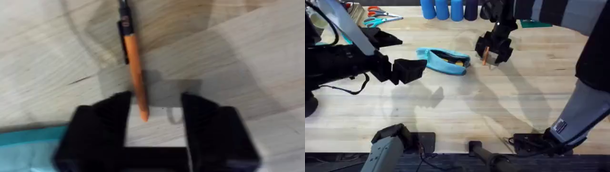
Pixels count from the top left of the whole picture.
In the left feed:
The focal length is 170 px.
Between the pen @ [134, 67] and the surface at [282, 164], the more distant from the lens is the surface at [282, 164].
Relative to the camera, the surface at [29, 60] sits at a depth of 18.7 centimeters.
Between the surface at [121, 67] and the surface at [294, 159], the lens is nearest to the surface at [121, 67].
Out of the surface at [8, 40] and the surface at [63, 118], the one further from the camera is the surface at [63, 118].
